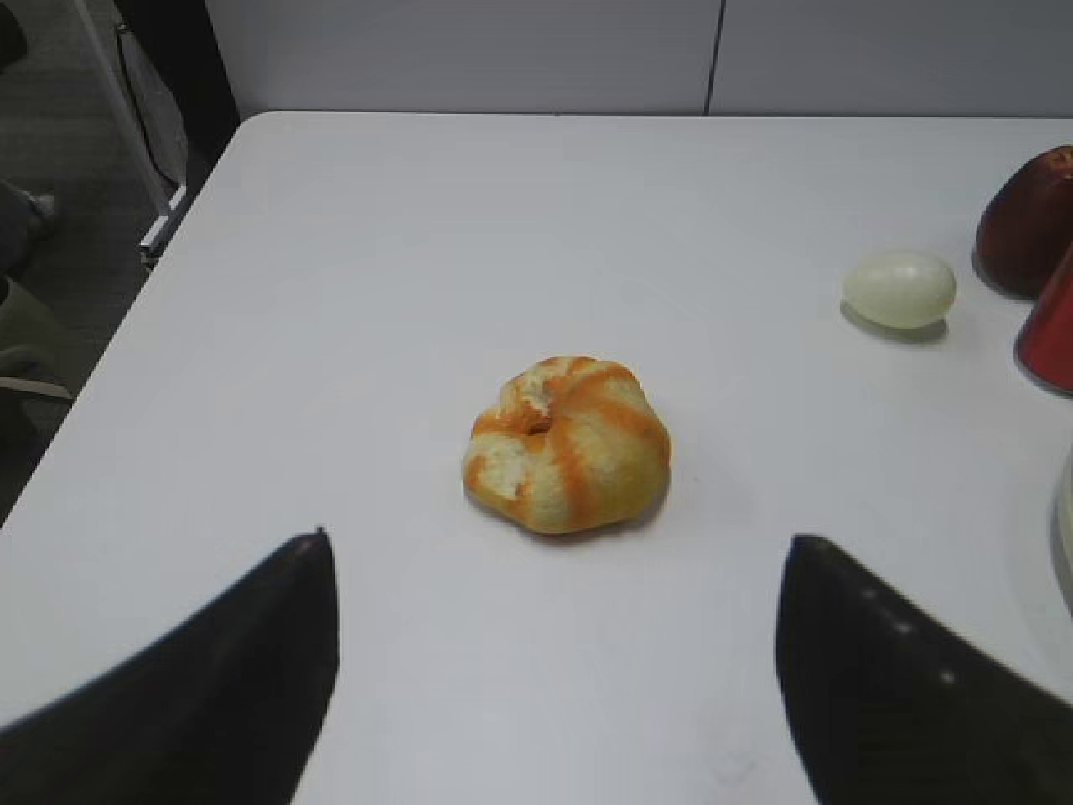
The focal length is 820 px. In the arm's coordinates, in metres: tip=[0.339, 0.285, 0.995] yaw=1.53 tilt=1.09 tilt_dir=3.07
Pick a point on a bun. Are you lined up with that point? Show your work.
Bun: pixel (567, 445)
Spot straight below the gripper: below the image
Error right in the image: about 0.019 m
Error up in the image: about 0.189 m
Image right, in the arm's axes = (cos(yaw), sin(yaw)) = (cos(1.53), sin(1.53)) = (0.041, 0.999)
Image up, in the arm's axes = (-sin(yaw), cos(yaw)) = (-0.999, 0.041)
Move = error right * image right + error up * image up = 0.019 * (0.041, 0.999) + 0.189 * (-0.999, 0.041) = (-0.188, 0.027) m
Goal = tip + move = (0.339, 0.285) + (-0.188, 0.027) = (0.151, 0.312) m
Distance to move = sqrt((-0.188)^2 + 0.027^2) = 0.190 m
Lined up (within 0.02 m)? 0.190 >= 0.02, so no
